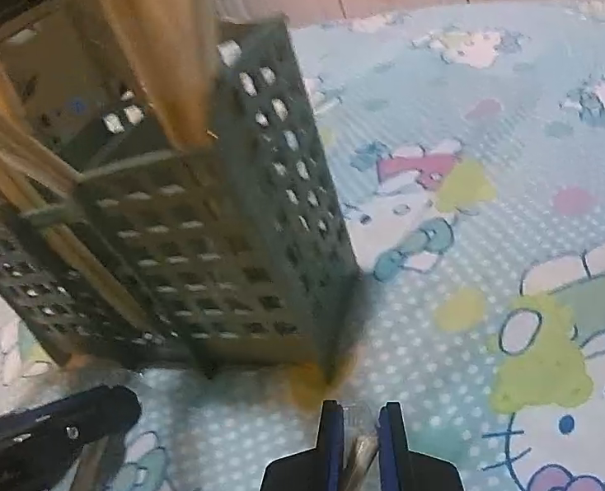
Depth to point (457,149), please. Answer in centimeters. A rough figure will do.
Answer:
29 cm
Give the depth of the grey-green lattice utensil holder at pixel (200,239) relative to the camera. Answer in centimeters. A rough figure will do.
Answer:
17 cm
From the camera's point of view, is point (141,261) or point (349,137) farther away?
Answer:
point (349,137)
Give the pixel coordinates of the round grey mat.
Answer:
not in this picture
